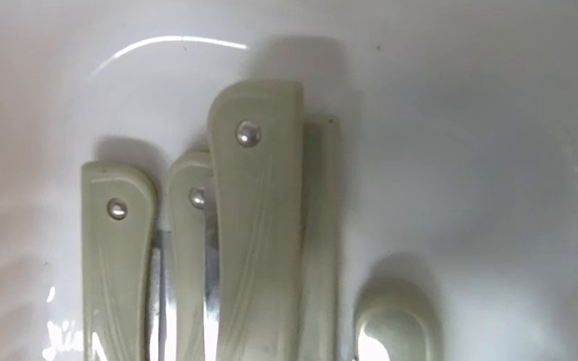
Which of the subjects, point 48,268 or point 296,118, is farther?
point 48,268

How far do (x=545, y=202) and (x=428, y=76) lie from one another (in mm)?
40

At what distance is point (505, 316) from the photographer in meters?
0.126

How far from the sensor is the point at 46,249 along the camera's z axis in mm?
131

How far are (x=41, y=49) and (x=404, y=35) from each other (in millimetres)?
86

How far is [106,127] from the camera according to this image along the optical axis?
126 mm

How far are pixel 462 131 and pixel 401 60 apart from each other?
2.2cm

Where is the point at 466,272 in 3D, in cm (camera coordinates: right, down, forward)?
(4.4, 2.2, 12.8)

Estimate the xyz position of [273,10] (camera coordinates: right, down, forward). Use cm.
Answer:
(-0.5, -3.8, 12.0)

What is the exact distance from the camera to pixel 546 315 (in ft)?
0.402

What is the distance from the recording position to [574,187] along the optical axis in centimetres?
12.5

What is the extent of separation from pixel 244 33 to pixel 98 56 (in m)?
0.038

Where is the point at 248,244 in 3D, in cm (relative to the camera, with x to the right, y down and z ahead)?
(-1.0, 1.5, 11.4)

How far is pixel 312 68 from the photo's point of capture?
4.84 inches

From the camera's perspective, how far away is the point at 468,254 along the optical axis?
12.8cm

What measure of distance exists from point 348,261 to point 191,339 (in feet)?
0.153

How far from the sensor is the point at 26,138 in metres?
0.116

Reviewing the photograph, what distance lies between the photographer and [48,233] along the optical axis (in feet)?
0.426
